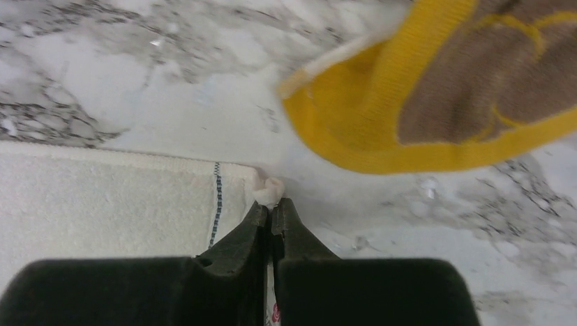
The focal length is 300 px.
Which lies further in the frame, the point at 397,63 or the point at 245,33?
the point at 245,33

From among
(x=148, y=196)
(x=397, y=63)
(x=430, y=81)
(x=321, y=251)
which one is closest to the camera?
(x=321, y=251)

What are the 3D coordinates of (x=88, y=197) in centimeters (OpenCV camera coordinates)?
(-10.3, 1.8, 15.4)

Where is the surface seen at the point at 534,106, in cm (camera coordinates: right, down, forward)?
(11.1, -2.6, 13.6)

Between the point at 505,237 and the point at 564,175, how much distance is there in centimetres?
4.1

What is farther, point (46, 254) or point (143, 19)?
point (46, 254)

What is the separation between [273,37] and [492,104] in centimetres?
10.2

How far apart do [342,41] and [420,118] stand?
0.049 meters

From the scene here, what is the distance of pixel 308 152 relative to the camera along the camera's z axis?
0.485ft

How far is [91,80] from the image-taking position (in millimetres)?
141

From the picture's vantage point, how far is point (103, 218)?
0.156 metres

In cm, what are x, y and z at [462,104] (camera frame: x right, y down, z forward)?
(7.8, -2.6, 13.4)

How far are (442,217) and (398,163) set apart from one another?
0.136 feet

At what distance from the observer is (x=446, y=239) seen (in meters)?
0.158

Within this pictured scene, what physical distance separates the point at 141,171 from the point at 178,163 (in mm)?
19

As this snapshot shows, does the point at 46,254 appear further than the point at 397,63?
Yes

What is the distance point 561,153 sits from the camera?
0.147 meters

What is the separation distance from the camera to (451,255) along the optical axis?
6.30 inches

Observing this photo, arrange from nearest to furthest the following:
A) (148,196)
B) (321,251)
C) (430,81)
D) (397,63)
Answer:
(321,251) → (397,63) → (430,81) → (148,196)

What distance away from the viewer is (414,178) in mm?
151

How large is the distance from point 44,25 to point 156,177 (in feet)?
0.274

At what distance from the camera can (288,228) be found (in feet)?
0.326

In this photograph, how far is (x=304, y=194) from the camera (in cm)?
15.3
